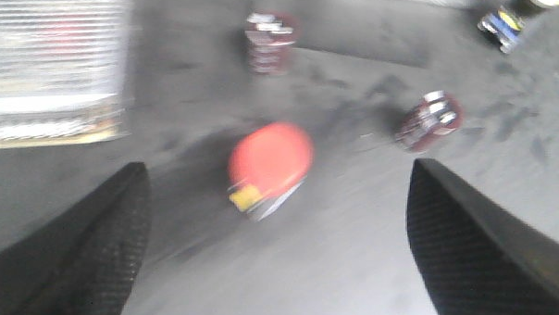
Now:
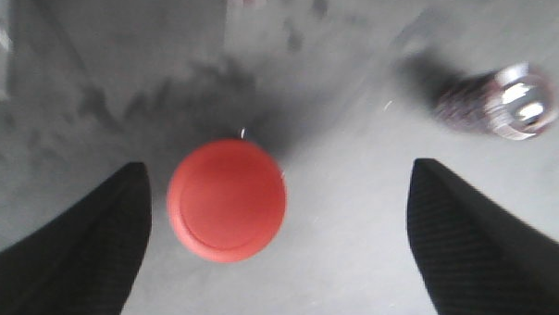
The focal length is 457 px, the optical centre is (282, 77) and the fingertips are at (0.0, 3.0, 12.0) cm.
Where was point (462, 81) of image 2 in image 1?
[409, 113]
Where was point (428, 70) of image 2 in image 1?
[389, 113]
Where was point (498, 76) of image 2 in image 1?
[426, 98]
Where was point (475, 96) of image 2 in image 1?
[414, 113]
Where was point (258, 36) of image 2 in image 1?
[277, 97]
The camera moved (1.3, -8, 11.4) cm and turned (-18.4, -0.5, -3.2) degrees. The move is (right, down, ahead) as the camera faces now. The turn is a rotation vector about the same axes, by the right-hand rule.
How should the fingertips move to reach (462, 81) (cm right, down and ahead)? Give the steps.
Match in image 1: (409, 113)
Lens distortion: small
Without the rotation = (409, 113) rotated by (18.4, 0.5, 3.2) degrees = (418, -29)
Shift in y = -29 − 81 = -110 px
Pixels from centre = -29 − 77 = -106 px
Depth = (focal length × move down − pixels from centre × move ahead) / shift = (457 × (-8) − (-106) × 11.4) / (-110) = (-3656 − (-1208.4)) / (-110) = -2447.6 / (-110) = 22.3 cm
Right of the camera = (x − centre x) × depth / focal length = (462 − 282) × 22.3 / 457 = 8.8 cm
Down from the camera = (y − centre y) × depth / focal length = (81 − 77) × 22.3 / 457 = 0.2 cm
Offset = (right, down, depth) − fingertips = (8.8, 0.2, 22.3) − (0.0, 3.0, 12.0) = (8.8, -2.8, 10.3) cm
Between the fingers? no
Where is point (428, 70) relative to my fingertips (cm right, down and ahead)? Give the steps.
Match in image 1: (389, 113)
Lens distortion: small
Without the rotation = (389, 113) rotated by (18.4, 0.5, 3.2) degrees = (398, -30)
Shift in y = -30 − 70 = -100 px
Pixels from centre = -30 − 77 = -107 px
Depth = (focal length × move down − pixels from centre × move ahead) / shift = (457 × (-8) − (-107) × 11.4) / (-100) = (-3656 − (-1219.8)) / (-100) = -2436.2 / (-100) = 24.4 cm
Right of the camera = (x − centre x) × depth / focal length = (428 − 282) × 24.4 / 457 = 7.8 cm
Down from the camera = (y − centre y) × depth / focal length = (70 − 77) × 24.4 / 457 = -0.4 cm
Offset = (right, down, depth) − fingertips = (7.8, -0.4, 24.4) − (0.0, 3.0, 12.0) = (7.8, -3.4, 12.4) cm
Between the fingers? no
